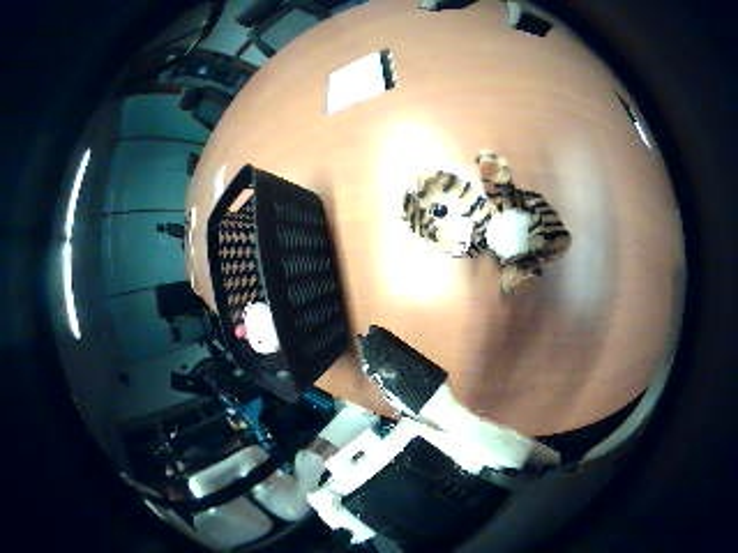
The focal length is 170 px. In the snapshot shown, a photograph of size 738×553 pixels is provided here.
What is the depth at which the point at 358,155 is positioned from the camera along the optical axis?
0.26 meters

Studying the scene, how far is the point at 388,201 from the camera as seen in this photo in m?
0.24

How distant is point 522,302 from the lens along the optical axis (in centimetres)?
16.9

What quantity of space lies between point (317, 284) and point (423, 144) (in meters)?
0.26

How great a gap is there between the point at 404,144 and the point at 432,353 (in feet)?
1.04

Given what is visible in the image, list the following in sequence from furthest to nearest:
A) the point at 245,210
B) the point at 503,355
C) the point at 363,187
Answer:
the point at 245,210
the point at 363,187
the point at 503,355

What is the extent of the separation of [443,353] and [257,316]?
1.208 feet

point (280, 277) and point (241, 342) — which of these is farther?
point (241, 342)

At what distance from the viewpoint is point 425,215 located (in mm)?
155

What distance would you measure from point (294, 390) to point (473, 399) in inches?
11.38

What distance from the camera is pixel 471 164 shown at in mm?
179

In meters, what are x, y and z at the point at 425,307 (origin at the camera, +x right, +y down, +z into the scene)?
(0.085, 0.052, 0.235)

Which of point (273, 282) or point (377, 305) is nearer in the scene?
point (273, 282)

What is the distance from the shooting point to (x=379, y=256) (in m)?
0.26

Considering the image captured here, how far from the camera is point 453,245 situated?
0.14m

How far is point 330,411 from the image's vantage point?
434mm

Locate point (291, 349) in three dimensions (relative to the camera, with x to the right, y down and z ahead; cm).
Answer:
(-9.3, 9.8, 19.6)

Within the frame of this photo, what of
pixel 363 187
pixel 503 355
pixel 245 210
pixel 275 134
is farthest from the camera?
pixel 275 134

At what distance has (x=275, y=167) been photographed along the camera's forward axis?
37.0 cm

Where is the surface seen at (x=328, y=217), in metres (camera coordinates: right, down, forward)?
(-0.066, -0.096, 0.299)

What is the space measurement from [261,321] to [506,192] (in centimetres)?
44.0

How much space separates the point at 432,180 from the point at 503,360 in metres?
0.25

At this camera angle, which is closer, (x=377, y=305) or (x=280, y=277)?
(x=280, y=277)
